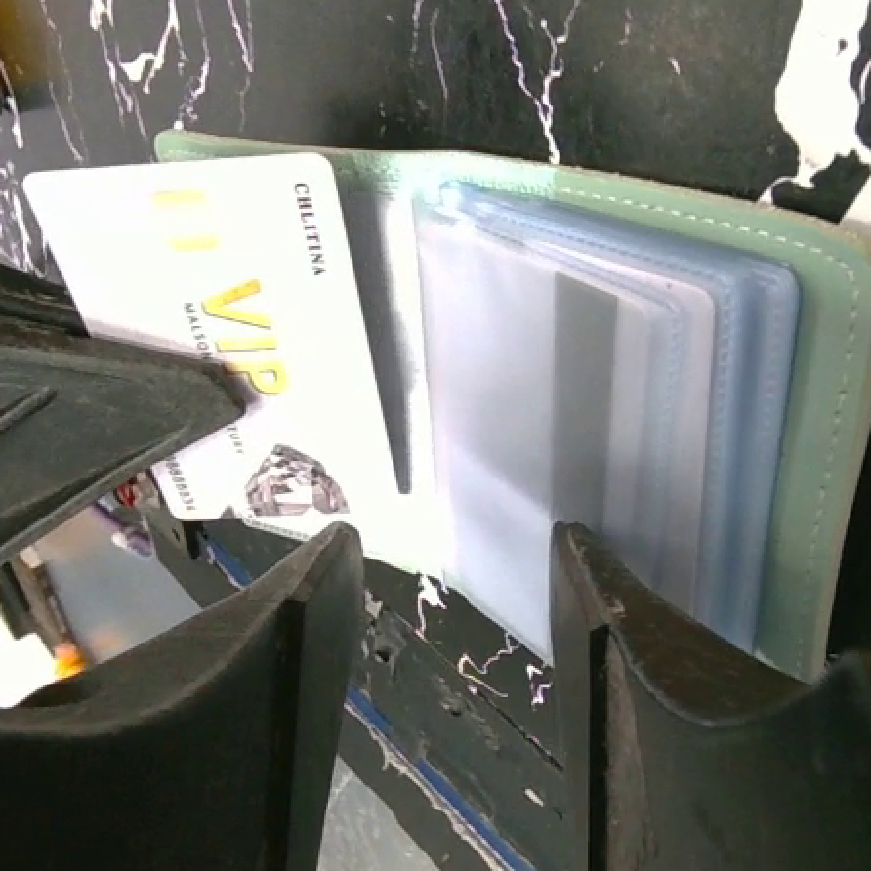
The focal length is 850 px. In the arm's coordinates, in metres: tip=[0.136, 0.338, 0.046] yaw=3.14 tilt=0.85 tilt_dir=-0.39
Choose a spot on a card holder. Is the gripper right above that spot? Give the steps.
Card holder: pixel (834, 260)
Where the gripper would land: (524, 495)
Gap right in the picture: about 0.047 m
Gap up in the picture: about 0.059 m
Picture right, in the arm's axes = (cos(yaw), sin(yaw)) = (cos(3.14), sin(3.14)) = (-1.000, 0.002)
Picture up, in the arm's axes = (-sin(yaw), cos(yaw)) = (-0.002, -1.000)
Move = gap right * picture right + gap up * picture up = 0.047 * (-1.000, 0.002) + 0.059 * (-0.002, -1.000) = (-0.047, -0.059) m
Target = tip + move = (0.136, 0.338) + (-0.047, -0.059) = (0.089, 0.279) m
Length of the move = sqrt((-0.047)^2 + (-0.059)^2) = 0.075 m
Lined up (within 0.02 m)? 0.075 >= 0.02, so no
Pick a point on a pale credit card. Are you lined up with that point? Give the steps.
Pale credit card: pixel (196, 245)
Where the gripper would land: (524, 495)
Gap right in the picture: about -0.053 m
Gap up in the picture: about 0.043 m
Picture right, in the arm's axes = (cos(yaw), sin(yaw)) = (cos(3.14), sin(3.14)) = (-1.000, 0.002)
Picture up, in the arm's axes = (-sin(yaw), cos(yaw)) = (-0.002, -1.000)
Move = gap right * picture right + gap up * picture up = -0.053 * (-1.000, 0.002) + 0.043 * (-0.002, -1.000) = (0.053, -0.043) m
Target = tip + move = (0.136, 0.338) + (0.053, -0.043) = (0.189, 0.295) m
Length of the move = sqrt(0.053^2 + (-0.043)^2) = 0.068 m
Lined up (within 0.02 m)? 0.068 >= 0.02, so no
